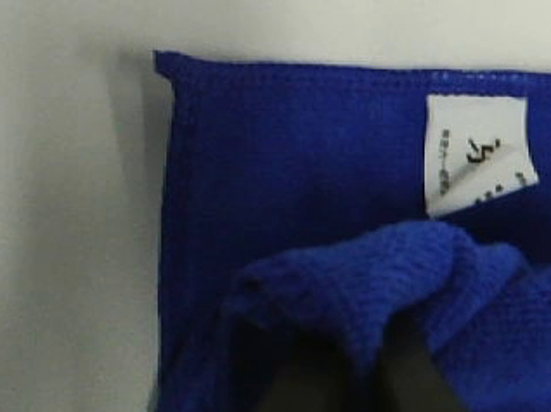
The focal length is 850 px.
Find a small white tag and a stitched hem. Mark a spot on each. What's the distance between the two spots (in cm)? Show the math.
Small white tag: pixel (477, 153), depth: about 19.5 cm
Stitched hem: pixel (323, 71), depth: about 18.2 cm
Difference in the image plane: about 3.9 cm
Depth difference = 19.5 - 18.2 = 1.3 cm
Distance = sqrt(difference in the image plane^2 + depth difference^2) = sqrt(3.9^2 + 1.3^2) = 4.1 cm
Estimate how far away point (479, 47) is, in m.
0.197
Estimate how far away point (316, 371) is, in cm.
9.9
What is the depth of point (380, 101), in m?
0.186
